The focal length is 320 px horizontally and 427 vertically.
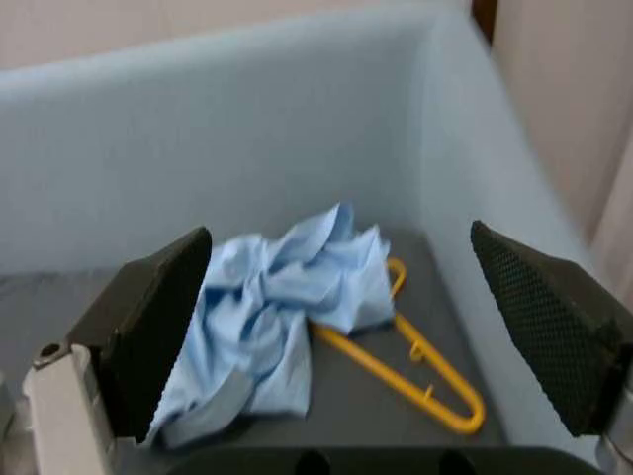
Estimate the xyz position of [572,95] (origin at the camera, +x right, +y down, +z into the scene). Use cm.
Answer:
(63.6, -26.4, 77.9)

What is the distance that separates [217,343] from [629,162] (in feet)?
3.424

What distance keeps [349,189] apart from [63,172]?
2.280 ft

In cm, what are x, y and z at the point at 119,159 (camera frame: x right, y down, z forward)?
(-46.0, -14.1, 75.6)

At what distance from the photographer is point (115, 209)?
2.627ft

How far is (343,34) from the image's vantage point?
0.654 m

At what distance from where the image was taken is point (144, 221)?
2.655 feet

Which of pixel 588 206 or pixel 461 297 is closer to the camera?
pixel 461 297

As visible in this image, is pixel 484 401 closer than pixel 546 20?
Yes

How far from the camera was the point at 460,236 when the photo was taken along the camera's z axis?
0.533 metres

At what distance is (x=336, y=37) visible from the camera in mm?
655

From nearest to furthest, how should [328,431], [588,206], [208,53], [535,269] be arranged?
[535,269], [328,431], [208,53], [588,206]

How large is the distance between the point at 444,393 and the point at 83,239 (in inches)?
35.11

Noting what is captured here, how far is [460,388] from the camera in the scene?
46.1 cm

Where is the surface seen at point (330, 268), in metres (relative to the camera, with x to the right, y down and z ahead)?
(0.033, 0.041, 0.598)

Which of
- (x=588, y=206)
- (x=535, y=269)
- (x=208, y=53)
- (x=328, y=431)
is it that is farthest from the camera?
(x=588, y=206)

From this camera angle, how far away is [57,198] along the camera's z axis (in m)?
0.797

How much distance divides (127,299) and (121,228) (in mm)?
859

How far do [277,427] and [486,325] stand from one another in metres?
0.318

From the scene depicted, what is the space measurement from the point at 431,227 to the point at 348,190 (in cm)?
20.0

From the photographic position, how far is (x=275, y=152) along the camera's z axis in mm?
736

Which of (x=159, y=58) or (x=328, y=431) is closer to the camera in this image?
(x=328, y=431)

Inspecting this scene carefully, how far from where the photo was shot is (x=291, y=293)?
53.4 cm
